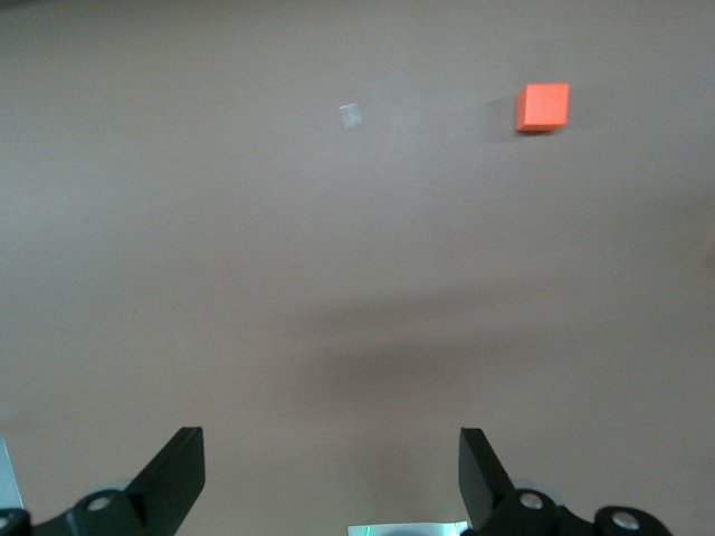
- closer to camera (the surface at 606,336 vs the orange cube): orange cube
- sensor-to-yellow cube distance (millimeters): not in view
